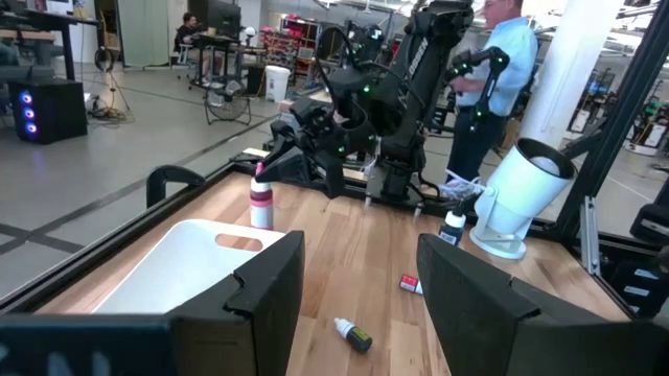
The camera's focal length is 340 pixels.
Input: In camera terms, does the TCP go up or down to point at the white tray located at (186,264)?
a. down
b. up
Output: a
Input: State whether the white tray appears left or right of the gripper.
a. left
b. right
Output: a
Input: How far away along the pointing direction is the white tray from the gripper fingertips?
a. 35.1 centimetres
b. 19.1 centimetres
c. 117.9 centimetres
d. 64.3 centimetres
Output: b
